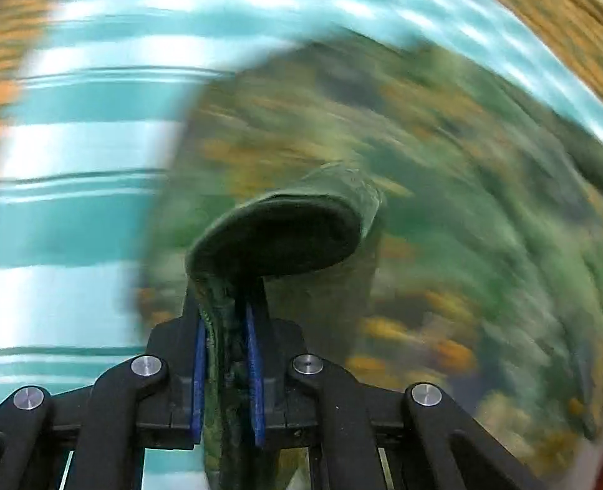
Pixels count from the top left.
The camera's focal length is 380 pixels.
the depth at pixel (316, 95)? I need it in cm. Pixel (316, 95) is at a depth of 37.8 centimetres.
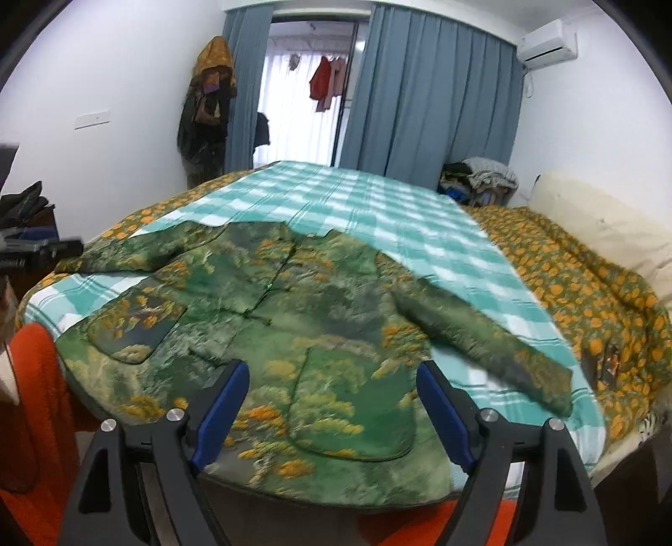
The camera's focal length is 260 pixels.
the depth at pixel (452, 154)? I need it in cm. Pixel (452, 154) is at a depth of 218.6 centimetres.
